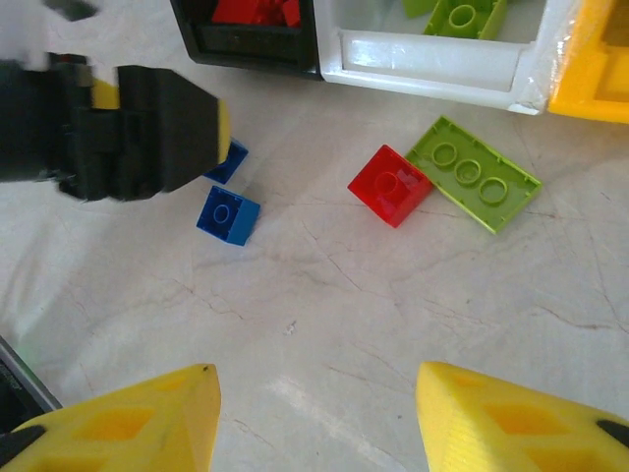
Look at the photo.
[request] From this view, does the red brick at (390, 183) appear wider than 60 mm? True or false?
[reply] False
[request] Could you work out how the lime green plate at (474, 172) must move to reach the red brick at (390, 183), in terms of the camera's left/right, up/down and forward/back? Measure in mm.
[reply] 42 to the left, 5 down, 7 forward
